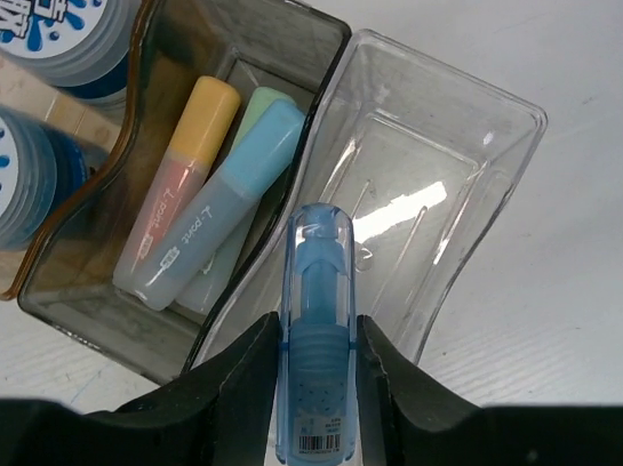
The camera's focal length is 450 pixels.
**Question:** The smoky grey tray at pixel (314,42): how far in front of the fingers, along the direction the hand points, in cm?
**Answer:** about 11.6 cm

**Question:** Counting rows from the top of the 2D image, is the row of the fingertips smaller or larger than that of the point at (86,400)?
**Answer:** smaller

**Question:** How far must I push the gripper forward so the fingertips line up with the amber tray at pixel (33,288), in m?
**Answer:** about 0.032 m

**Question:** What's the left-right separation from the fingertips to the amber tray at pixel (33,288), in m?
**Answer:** 0.121 m to the left

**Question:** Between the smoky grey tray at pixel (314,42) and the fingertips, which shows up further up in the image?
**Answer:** the smoky grey tray at pixel (314,42)

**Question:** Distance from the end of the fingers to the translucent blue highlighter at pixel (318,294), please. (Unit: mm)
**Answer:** about 16 mm

